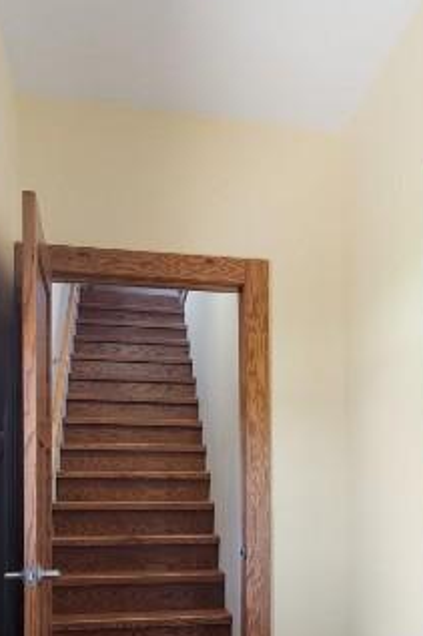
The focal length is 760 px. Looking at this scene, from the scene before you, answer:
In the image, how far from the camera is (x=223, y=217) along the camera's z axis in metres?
3.38

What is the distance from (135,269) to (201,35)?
34.2 inches

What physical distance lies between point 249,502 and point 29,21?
1837 millimetres

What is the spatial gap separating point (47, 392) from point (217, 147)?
134cm

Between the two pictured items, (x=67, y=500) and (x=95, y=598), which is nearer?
(x=95, y=598)

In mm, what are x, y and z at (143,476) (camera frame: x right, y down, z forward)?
(-402, 939, 4516)

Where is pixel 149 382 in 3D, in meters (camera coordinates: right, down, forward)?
(-0.43, 0.48, 5.63)

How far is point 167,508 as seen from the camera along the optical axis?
4.29 m

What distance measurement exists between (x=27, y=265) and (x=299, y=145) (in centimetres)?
151

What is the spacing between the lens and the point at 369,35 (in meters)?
2.84

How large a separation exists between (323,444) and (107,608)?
1433mm

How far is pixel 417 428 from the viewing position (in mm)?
2403

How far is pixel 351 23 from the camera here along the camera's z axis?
2792 mm

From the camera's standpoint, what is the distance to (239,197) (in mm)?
3404

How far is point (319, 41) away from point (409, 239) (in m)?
0.78

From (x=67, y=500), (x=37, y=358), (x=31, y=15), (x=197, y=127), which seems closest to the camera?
(x=37, y=358)

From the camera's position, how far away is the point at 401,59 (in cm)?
282

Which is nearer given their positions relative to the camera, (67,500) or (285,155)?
(285,155)

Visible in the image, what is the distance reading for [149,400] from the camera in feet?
17.9

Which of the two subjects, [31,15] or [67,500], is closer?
[31,15]

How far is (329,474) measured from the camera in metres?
3.16

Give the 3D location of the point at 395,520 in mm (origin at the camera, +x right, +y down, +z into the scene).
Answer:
(639, 700, 2544)

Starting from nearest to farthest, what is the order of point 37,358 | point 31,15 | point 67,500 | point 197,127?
point 37,358 → point 31,15 → point 197,127 → point 67,500
